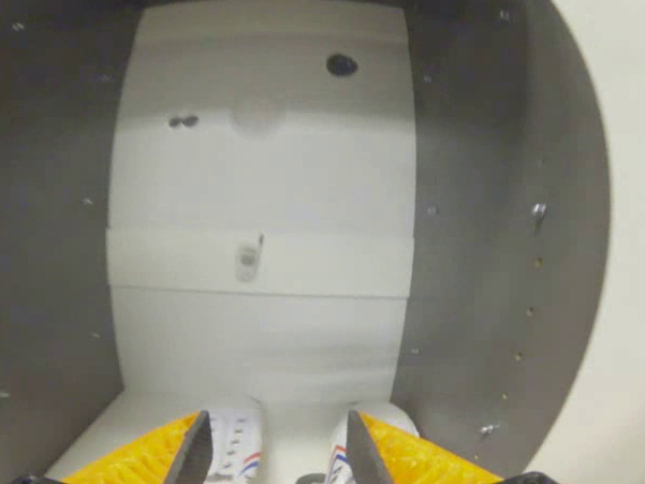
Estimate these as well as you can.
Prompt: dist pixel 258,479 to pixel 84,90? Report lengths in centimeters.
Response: 44.3 cm.

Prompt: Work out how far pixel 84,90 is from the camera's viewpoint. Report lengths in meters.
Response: 0.251 m.

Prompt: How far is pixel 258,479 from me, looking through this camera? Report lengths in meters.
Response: 0.233 m.

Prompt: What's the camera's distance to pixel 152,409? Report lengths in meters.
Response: 0.321 m.

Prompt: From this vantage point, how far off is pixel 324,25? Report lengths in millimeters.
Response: 360 mm.

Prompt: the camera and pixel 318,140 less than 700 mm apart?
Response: Yes.

